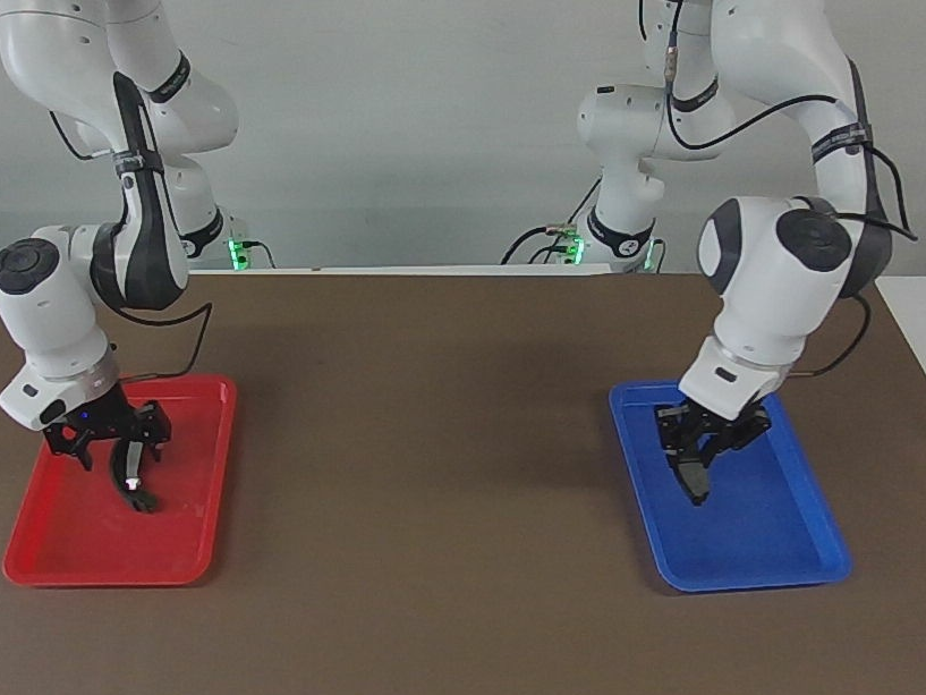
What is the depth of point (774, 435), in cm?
104.4
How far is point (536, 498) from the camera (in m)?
0.99
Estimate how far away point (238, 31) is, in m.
1.50
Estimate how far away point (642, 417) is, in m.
1.07
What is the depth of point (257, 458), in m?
1.02
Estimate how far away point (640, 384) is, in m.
1.08
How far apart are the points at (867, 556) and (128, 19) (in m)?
1.24
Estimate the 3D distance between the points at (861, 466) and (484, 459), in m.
0.56
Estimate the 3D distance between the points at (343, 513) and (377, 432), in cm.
14.4
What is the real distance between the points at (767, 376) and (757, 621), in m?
0.37
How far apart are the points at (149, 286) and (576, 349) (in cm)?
68.0
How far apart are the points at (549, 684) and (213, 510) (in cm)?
48.8
